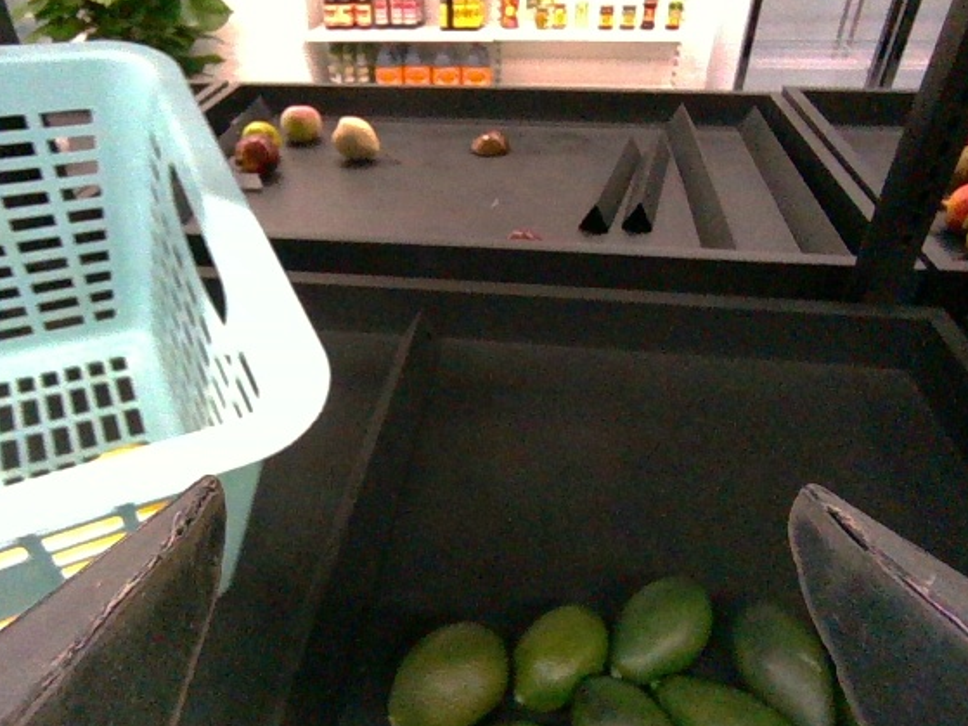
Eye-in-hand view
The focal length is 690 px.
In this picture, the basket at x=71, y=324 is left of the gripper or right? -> Left.
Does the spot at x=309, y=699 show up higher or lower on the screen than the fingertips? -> Lower.
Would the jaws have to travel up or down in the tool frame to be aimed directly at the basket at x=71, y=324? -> Down.
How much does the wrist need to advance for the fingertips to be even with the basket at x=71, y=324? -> 12 inches.
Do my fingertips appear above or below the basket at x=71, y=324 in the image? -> Below.
